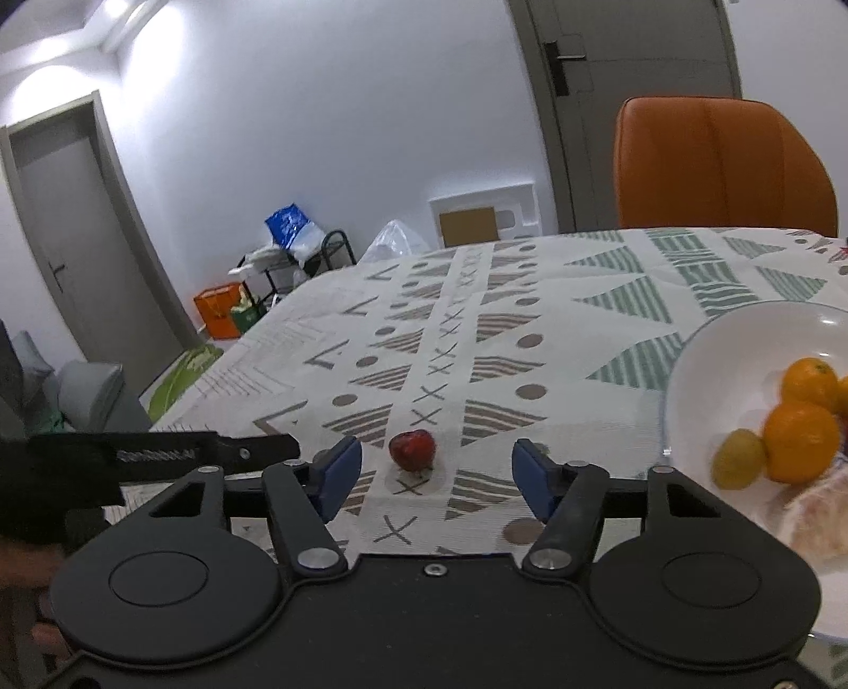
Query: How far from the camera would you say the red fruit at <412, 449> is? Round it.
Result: It's 20 cm away.
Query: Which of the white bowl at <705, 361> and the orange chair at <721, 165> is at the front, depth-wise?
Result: The white bowl is closest.
